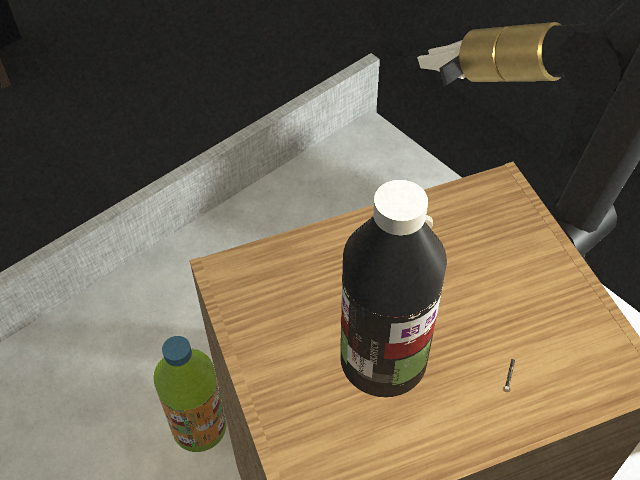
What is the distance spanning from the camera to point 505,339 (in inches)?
23.79

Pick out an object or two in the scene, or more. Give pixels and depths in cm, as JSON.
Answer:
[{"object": "bottle", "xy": [190, 396], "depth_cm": 89.1}]

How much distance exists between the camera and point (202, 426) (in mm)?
949

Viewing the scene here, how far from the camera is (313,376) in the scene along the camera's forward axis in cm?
58.7

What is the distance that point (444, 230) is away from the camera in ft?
2.190

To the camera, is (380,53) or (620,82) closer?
(620,82)

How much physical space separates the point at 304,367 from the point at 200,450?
459 millimetres

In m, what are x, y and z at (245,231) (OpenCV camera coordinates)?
(-0.111, -0.013, 1.210)

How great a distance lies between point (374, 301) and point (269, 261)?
0.183 meters

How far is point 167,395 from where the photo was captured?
892 millimetres

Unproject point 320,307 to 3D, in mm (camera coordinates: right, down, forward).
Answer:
(0, 52, 623)

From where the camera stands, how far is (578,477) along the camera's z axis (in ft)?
2.150

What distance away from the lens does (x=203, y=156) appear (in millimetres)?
1167

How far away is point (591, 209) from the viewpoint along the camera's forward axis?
967mm

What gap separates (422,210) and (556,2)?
77.30 inches

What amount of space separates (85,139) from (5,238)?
43.5 centimetres

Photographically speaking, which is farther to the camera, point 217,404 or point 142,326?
point 142,326

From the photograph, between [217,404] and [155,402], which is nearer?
[217,404]
